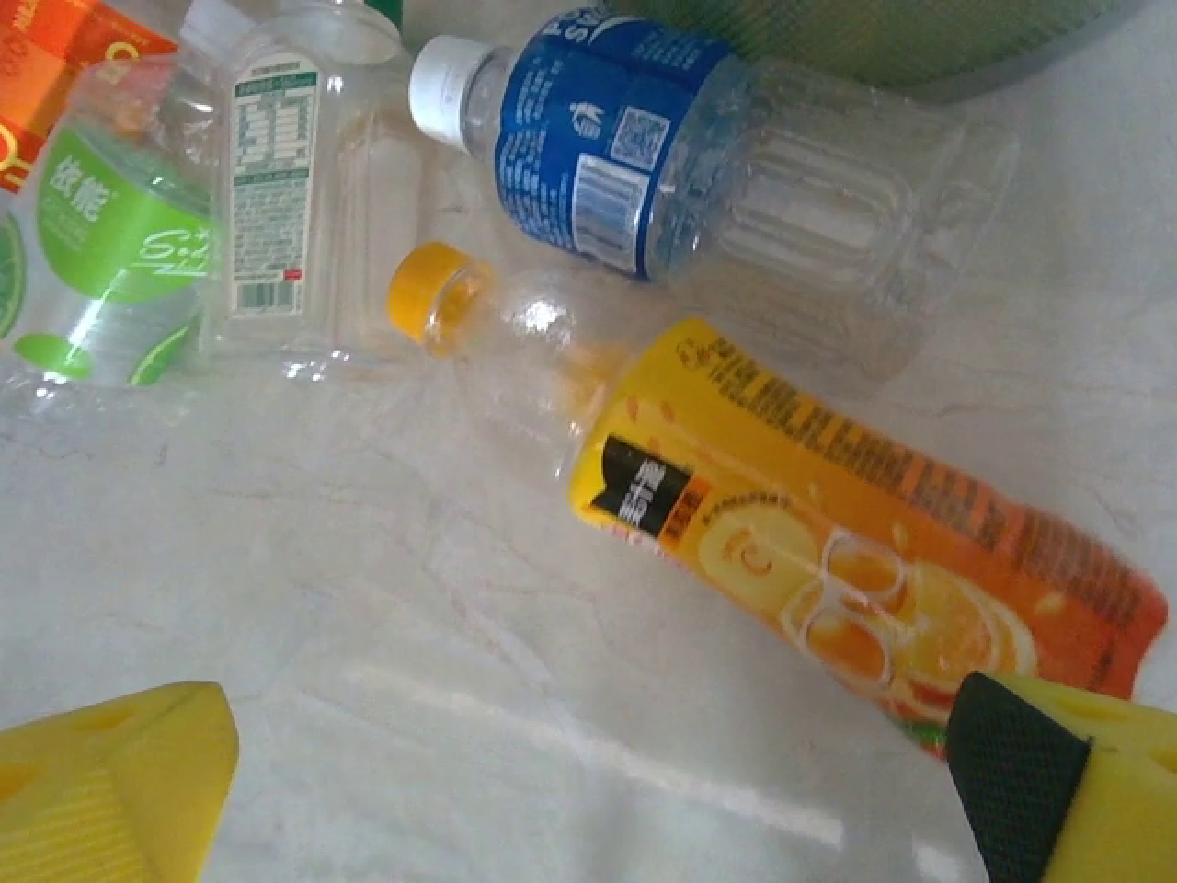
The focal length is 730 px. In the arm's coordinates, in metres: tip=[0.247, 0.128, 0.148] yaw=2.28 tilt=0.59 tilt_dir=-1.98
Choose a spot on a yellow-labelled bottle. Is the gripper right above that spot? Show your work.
Yellow-labelled bottle: pixel (876, 556)
Spot straight below the gripper: (713, 584)
Error right in the picture ≈ 0.042 m
Error up in the picture ≈ 0.015 m
Picture right, in the arm's axes = (cos(yaw), sin(yaw)) = (cos(2.28), sin(2.28)) = (-0.651, 0.759)
Picture up, in the arm's axes = (-sin(yaw), cos(yaw)) = (-0.759, -0.651)
Move = error right × picture right + error up × picture up = 0.042 × (-0.651, 0.759) + 0.015 × (-0.759, -0.651) = (-0.039, 0.022) m
New position = tip + move = (0.247, 0.128) + (-0.039, 0.022) = (0.208, 0.150) m
Length of the move = √((-0.039)² + 0.022²) = 0.045 m
Lined up (within 0.02 m)? 0.045 ≥ 0.02, so no
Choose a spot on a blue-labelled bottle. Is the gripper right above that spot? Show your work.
Blue-labelled bottle: pixel (811, 206)
Spot straight below the gripper: (713, 584)
Error right in the picture ≈ 0.032 m
Error up in the picture ≈ 0.095 m
Picture right, in the arm's axes = (cos(yaw), sin(yaw)) = (cos(2.28), sin(2.28)) = (-0.651, 0.759)
Picture up, in the arm's axes = (-sin(yaw), cos(yaw)) = (-0.759, -0.651)
Move = error right × picture right + error up × picture up = 0.032 × (-0.651, 0.759) + 0.095 × (-0.759, -0.651) = (-0.093, -0.038) m
New position = tip + move = (0.247, 0.128) + (-0.093, -0.038) = (0.154, 0.090) m
Length of the move = √((-0.093)² + (-0.038)²) = 0.100 m
Lined up (within 0.02 m)? 0.100 ≥ 0.02, so no
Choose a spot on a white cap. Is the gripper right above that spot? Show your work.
White cap: pixel (447, 65)
Spot straight below the gripper: (713, 584)
Error right in the picture ≈ -0.065 m
Error up in the picture ≈ 0.151 m
Picture right, in the arm's axes = (cos(yaw), sin(yaw)) = (cos(2.28), sin(2.28)) = (-0.651, 0.759)
Picture up, in the arm's axes = (-sin(yaw), cos(yaw)) = (-0.759, -0.651)
Move = error right × picture right + error up × picture up = -0.065 × (-0.651, 0.759) + 0.151 × (-0.759, -0.651) = (-0.072, -0.148) m
New position = tip + move = (0.247, 0.128) + (-0.072, -0.148) = (0.175, -0.020) m
Length of the move = √((-0.072)² + (-0.148)²) = 0.165 m
Lined up (within 0.02 m)? 0.165 ≥ 0.02, so no
